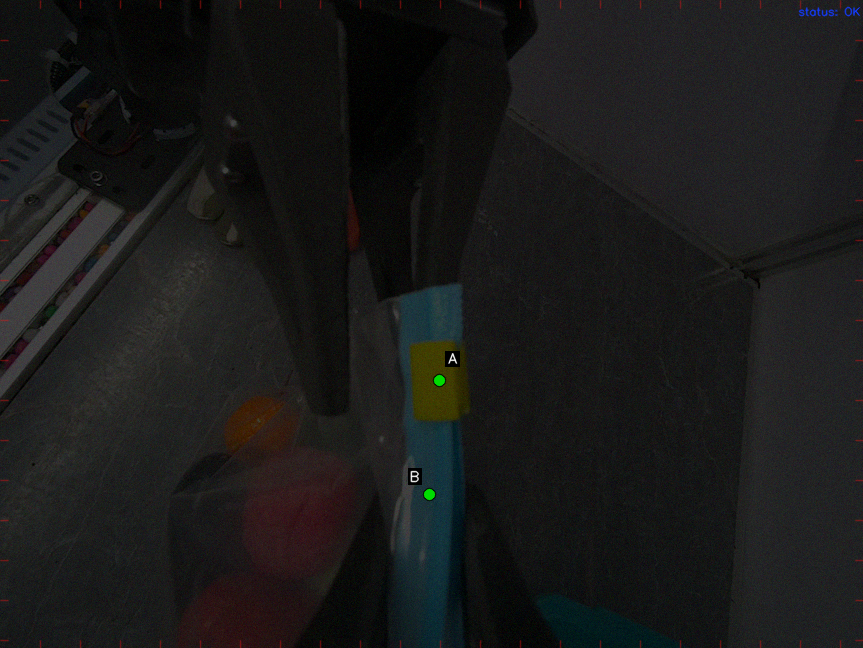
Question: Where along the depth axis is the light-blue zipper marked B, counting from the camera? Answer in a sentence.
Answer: Relative to the camera, the light-blue zipper marked B sits at a depth of 7.6 cm.

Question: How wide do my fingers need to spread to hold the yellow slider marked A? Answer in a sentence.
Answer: The yellow slider marked A has a width of 1.1 cm.

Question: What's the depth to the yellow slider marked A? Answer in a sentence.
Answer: The distance between the lens and the yellow slider marked A is 8.0 cm.

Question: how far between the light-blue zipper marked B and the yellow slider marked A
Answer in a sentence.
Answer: A string stretched from the light-blue zipper marked B to the yellow slider marked A would measure 2.0 cm.

